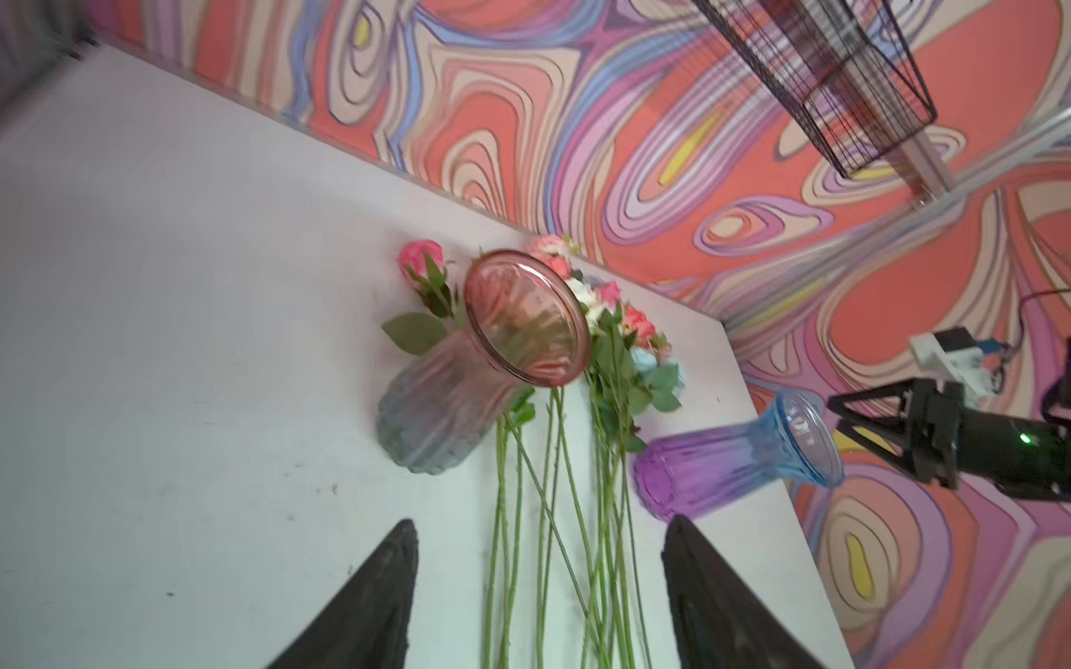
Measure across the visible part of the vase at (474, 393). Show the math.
True size ≈ 20.9 cm
Edge pixels: (421, 472), (556, 275)
Size in the image = √((556 − 421)² + (472 − 275)²) = 239 px
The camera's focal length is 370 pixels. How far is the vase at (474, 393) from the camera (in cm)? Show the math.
Depth = focal length × true size ÷ size in the image = 370 × 20.9 ÷ 239 = 32.4 cm
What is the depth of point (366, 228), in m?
0.475
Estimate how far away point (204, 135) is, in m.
0.414
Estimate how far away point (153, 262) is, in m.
0.329
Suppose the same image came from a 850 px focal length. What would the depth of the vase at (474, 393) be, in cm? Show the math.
Depth = focal length × true size ÷ size in the image = 850 × 20.9 ÷ 239 = 74.3 cm
